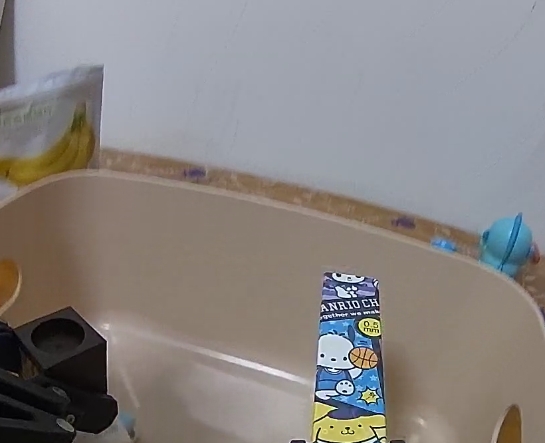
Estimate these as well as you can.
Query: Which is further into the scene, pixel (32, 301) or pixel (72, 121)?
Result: pixel (72, 121)
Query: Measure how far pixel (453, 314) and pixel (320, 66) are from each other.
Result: 0.345 metres
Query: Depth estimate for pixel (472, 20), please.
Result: 0.442 metres
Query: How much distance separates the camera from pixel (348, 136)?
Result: 0.541 metres
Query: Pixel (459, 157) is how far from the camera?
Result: 0.506 metres
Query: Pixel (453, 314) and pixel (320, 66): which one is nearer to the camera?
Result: pixel (453, 314)
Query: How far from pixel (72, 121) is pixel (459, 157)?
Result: 0.388 metres
